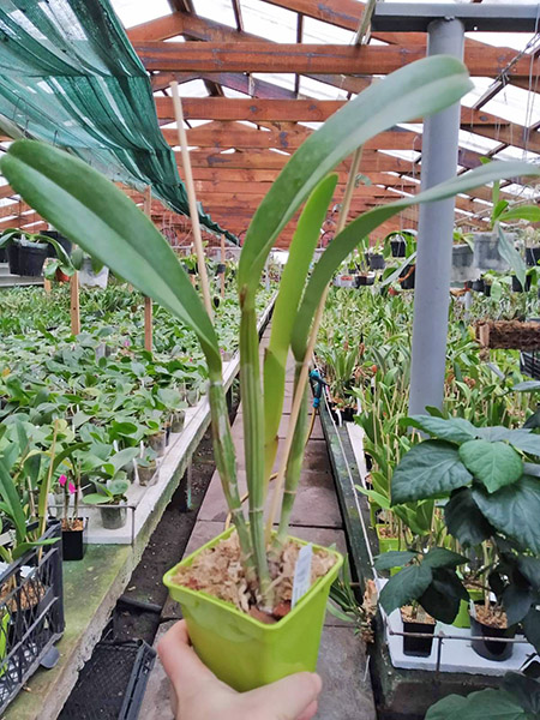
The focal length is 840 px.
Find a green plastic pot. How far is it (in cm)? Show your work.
Position in the image: (250, 636)
Edge pixels: (185, 619), (319, 639)
Size in pixels = √((319 − 185)² + (639 − 619)²) = 135 px
Real size ≈ 9.3 cm
Distance = focal length × real size / size in pixels = 840 × 9.3 / 135 = 57.9 cm
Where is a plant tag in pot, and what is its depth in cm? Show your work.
Position in the image: (301, 574)
Edge pixels: (292, 607), (310, 544)
Size in pixels = √((310 − 292)² + (607 − 544)²) = 66 px
Real size ≈ 4.5 cm
Distance = focal length × real size / size in pixels = 840 × 4.5 / 66 = 57.3 cm
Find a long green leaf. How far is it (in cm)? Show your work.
Position in the image: (288, 310)
Edge pixels: (267, 475), (329, 175)
Size in pixels = √((329 − 267)² + (475 − 175)²) = 306 px
Real size ≈ 21.6 cm
Distance = focal length × real size / size in pixels = 840 × 21.6 / 306 = 59.3 cm
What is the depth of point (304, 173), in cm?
53.0
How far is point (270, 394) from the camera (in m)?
0.61
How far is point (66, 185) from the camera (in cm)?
52.9
